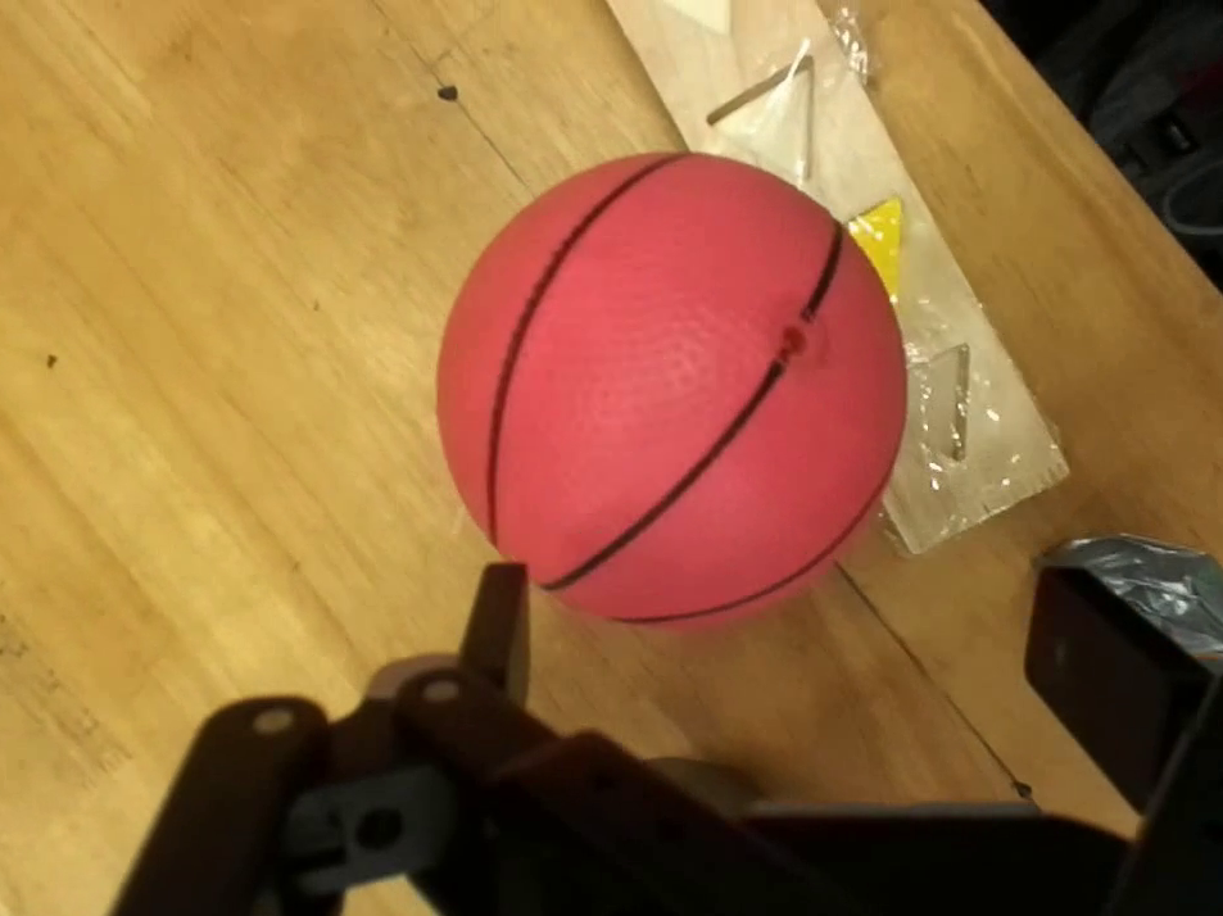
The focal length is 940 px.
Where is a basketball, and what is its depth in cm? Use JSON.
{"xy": [673, 361], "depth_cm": 18.9}
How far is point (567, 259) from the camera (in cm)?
19.8
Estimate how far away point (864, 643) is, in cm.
30.6
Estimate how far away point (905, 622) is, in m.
0.304
